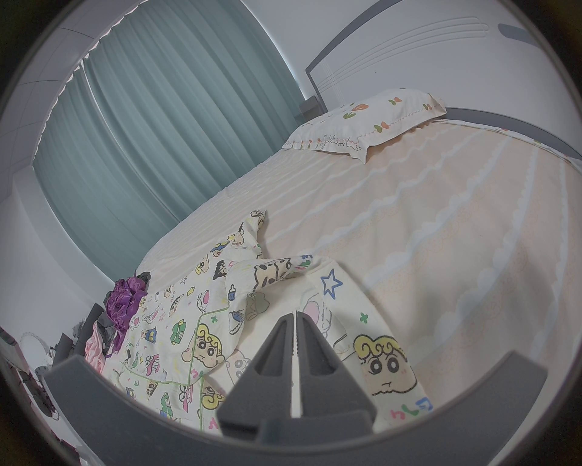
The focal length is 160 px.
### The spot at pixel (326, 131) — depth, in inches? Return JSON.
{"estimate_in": 16.8}

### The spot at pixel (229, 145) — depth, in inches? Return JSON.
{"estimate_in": 47.3}

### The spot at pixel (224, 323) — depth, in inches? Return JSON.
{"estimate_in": 5.9}

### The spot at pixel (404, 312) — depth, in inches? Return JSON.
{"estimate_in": 3.9}

